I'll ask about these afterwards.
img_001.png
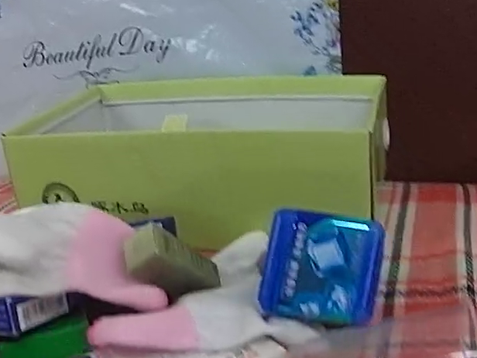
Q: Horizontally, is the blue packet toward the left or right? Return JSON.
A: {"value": "right"}
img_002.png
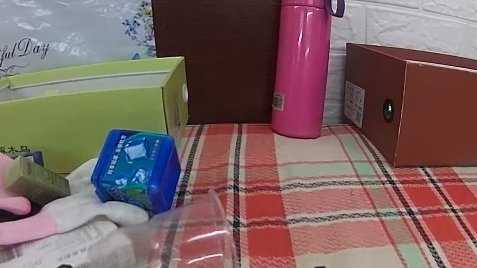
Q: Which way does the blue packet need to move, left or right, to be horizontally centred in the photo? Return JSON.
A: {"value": "right"}
